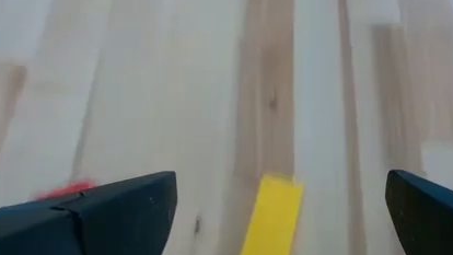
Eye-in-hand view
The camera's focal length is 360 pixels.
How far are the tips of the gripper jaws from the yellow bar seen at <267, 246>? Roughly 89 millimetres.
